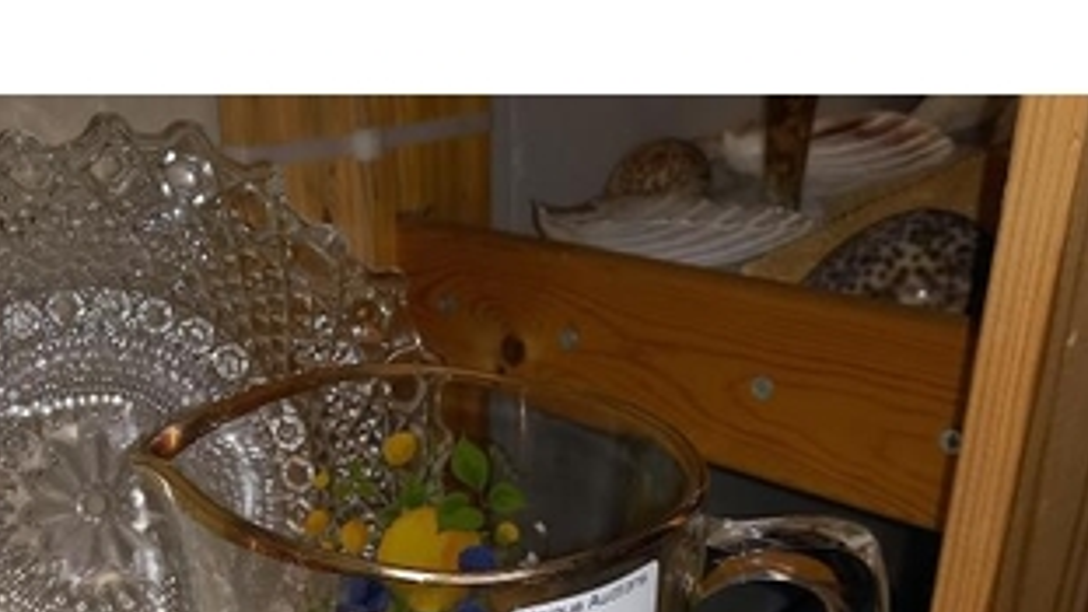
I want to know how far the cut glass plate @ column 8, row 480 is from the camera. about 615 mm
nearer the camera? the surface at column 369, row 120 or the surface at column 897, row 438 the surface at column 897, row 438
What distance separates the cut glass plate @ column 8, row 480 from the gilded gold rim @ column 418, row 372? about 119 mm
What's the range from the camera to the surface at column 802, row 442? about 612 mm
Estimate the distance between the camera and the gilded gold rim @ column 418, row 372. about 600 mm
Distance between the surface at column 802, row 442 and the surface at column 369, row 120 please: about 177 mm
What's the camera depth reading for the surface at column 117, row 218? about 611 mm
